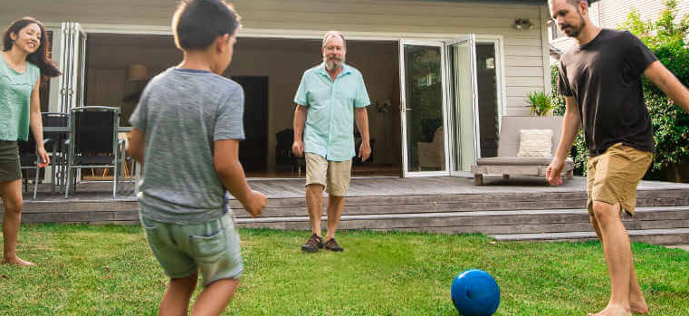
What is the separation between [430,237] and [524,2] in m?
5.62

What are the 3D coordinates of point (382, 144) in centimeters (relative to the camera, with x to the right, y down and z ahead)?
(93, -31, 1507)

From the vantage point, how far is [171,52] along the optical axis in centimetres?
1377

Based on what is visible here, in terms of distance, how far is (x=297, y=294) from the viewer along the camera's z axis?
308 centimetres

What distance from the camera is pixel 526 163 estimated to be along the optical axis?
784cm

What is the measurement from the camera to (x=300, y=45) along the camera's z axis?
44.6ft

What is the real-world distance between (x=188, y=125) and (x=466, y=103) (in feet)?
27.7

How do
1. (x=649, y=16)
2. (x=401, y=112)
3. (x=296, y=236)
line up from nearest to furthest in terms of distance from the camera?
1. (x=296, y=236)
2. (x=401, y=112)
3. (x=649, y=16)

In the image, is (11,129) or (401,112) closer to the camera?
(11,129)

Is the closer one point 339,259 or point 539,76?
point 339,259

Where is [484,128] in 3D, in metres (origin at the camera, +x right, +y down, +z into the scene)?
(2.21, -0.46, 9.71)

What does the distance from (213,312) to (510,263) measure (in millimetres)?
2892

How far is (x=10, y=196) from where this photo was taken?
3636 millimetres

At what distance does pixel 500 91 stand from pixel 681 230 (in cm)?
445

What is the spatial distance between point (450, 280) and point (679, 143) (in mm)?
7535

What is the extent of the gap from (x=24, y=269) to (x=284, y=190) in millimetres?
3685

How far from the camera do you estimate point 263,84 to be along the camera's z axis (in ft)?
47.9

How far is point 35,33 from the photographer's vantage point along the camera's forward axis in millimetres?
3533

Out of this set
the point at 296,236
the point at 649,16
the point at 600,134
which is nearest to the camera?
the point at 600,134

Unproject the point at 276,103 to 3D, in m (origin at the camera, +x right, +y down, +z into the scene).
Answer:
(-1.62, -1.27, 14.70)

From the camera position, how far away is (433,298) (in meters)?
3.09

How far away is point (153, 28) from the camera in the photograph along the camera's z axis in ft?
28.8

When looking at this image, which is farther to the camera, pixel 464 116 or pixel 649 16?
pixel 649 16
